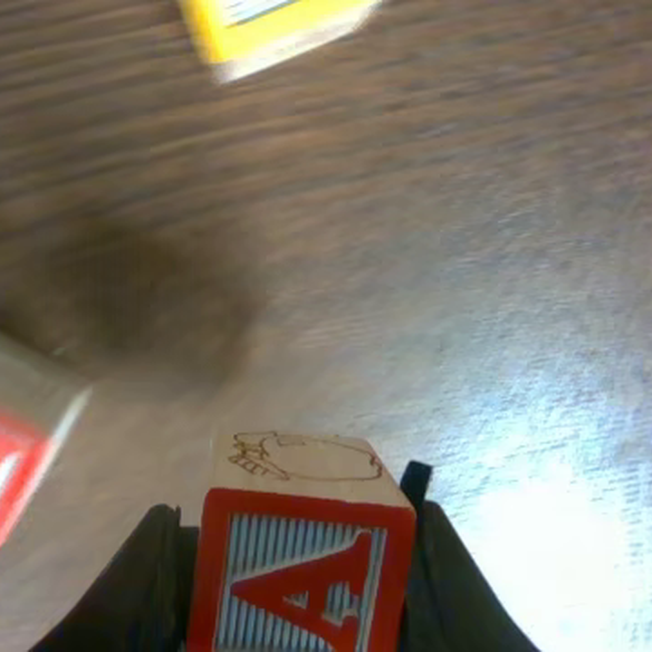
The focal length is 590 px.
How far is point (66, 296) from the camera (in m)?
0.133
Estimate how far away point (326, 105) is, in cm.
12.3
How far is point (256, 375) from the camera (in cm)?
14.0
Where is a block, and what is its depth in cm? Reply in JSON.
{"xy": [308, 513], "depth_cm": 7.2}
